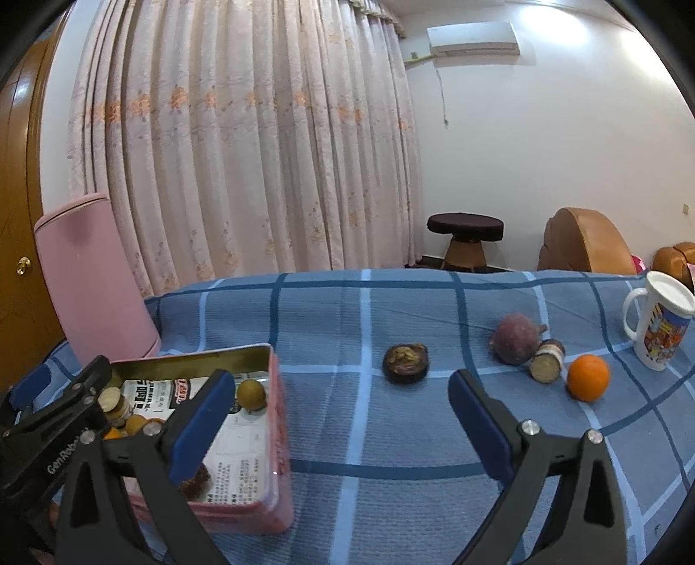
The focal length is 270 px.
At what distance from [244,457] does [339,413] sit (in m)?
0.084

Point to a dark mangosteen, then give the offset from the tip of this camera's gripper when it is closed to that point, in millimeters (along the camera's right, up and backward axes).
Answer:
(406, 363), offset (57, -20, -92)

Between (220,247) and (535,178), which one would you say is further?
(535,178)

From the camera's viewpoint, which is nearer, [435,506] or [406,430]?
[435,506]

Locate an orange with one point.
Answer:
(587,377)

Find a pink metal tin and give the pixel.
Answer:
(278,417)

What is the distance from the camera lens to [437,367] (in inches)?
9.41

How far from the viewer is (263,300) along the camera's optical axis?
0.999 feet

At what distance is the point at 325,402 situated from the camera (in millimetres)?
214

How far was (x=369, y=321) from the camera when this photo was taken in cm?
27.7

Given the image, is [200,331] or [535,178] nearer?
[200,331]

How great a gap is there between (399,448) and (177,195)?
101.5 centimetres

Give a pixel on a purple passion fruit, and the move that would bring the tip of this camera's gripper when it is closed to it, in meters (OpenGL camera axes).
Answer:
(516,339), offset (0.160, -0.002, -0.073)

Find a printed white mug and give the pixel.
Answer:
(660,326)

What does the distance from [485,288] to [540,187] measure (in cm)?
226.2

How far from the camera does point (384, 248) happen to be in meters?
2.012

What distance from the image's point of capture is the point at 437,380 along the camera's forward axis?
0.225 meters

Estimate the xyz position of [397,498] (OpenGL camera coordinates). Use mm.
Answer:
(36, -125, -128)

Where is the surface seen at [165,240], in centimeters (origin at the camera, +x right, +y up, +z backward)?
(-61.2, 20.1, -78.1)

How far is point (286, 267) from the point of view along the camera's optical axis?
4.303 feet

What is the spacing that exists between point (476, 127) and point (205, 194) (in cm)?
219.5

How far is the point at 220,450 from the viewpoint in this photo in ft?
0.557
